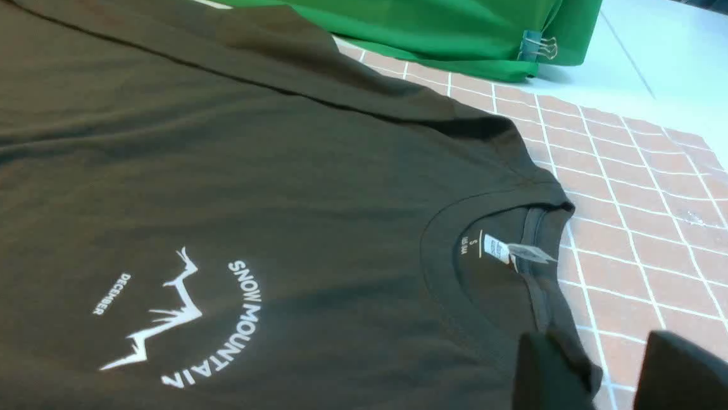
How far back from the lens is the spot at pixel <430, 13>?
[A] 251.1 centimeters
[B] 29.1 centimeters
[C] 122.4 centimeters
[D] 59.6 centimeters
=> D
Which would the camera see as farther away: the pale tabletop at <701, 61> or the spot at pixel <351, 342>?
[A] the pale tabletop at <701, 61>
[B] the spot at pixel <351, 342>
=> A
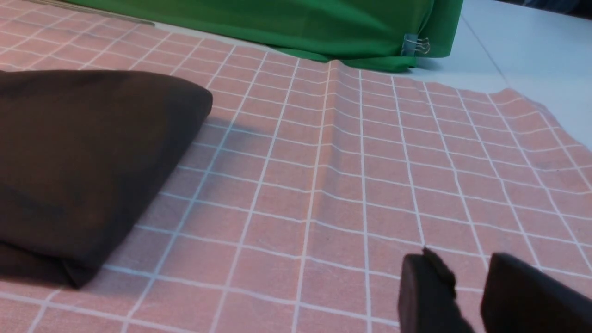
How far back from the lens is the spot at pixel <561, 270>?
[A] 33.5 centimeters
[B] 61.0 centimeters
=> A
Which would the camera see as farther away: the spot at pixel <255, 77> or the spot at pixel <232, 181>?
[A] the spot at pixel <232, 181>
[B] the spot at pixel <255, 77>
=> B
